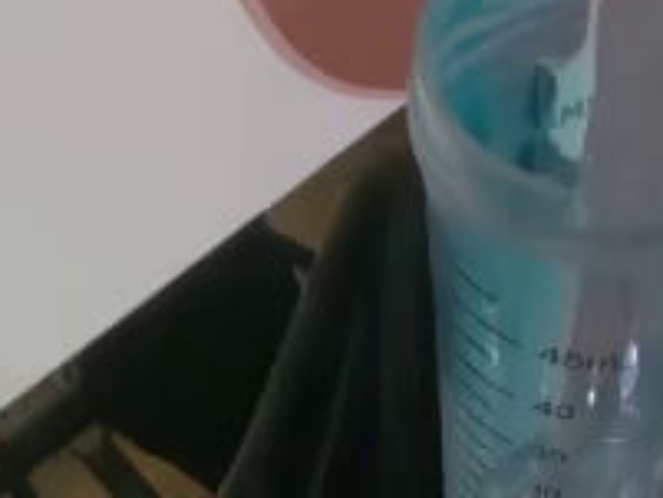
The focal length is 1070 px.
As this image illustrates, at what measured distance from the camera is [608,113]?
109 mm

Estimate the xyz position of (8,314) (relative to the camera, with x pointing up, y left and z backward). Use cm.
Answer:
(-2.1, 10.0, -35.3)

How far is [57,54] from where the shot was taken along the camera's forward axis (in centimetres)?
29.2

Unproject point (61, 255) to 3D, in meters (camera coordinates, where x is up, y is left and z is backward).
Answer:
(-0.002, 0.083, -0.348)

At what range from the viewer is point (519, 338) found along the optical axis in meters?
0.11

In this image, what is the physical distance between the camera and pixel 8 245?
0.33 metres

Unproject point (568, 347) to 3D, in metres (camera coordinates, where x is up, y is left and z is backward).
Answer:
(-0.010, -0.024, -0.105)

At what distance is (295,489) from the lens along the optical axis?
0.277 ft

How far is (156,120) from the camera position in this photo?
1.086 feet

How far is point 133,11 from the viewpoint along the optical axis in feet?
0.97

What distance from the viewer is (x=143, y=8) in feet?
0.97

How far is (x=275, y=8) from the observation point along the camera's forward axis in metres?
0.23
